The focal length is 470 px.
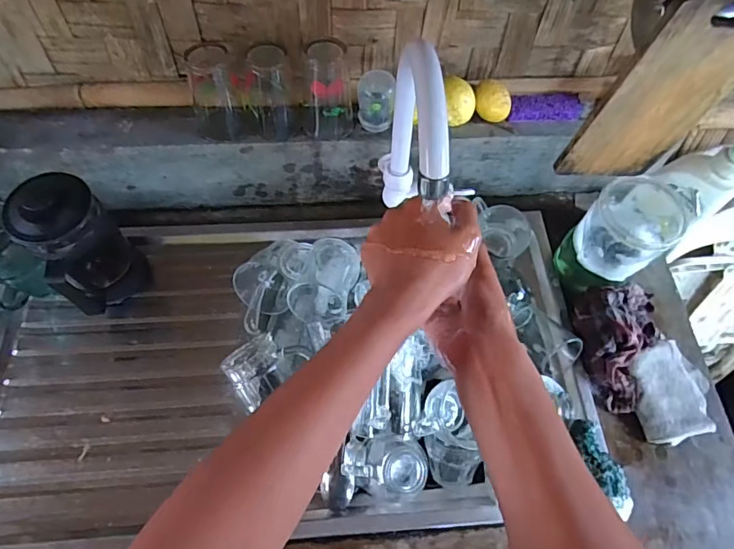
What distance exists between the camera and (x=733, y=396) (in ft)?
4.124

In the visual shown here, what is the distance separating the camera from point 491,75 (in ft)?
2.052

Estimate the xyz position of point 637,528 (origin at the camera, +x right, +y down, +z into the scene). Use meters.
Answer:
(0.303, 0.285, 0.531)

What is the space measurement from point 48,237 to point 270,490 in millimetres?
368

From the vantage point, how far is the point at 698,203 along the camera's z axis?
0.548 metres

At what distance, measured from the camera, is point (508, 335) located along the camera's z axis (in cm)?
36.8

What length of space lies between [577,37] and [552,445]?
510mm

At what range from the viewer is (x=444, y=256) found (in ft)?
1.209

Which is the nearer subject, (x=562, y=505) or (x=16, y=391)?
(x=562, y=505)

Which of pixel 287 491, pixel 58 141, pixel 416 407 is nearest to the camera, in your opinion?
pixel 287 491

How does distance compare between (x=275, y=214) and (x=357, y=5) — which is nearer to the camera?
(x=357, y=5)

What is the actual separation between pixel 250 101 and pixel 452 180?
0.301m

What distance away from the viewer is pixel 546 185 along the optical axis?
708mm

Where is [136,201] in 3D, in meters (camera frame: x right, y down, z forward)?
(-0.325, -0.103, 0.666)

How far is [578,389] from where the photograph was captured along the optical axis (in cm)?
58.9

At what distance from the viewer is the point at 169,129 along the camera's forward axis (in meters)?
0.605

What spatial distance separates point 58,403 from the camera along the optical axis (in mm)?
557

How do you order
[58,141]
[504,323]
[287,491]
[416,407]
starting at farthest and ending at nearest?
[58,141], [416,407], [504,323], [287,491]

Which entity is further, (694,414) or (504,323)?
(694,414)

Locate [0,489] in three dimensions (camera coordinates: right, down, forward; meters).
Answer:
(-0.405, 0.238, 0.522)

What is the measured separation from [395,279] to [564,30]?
433mm

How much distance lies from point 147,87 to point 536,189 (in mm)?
563

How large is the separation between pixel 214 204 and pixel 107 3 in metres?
0.266
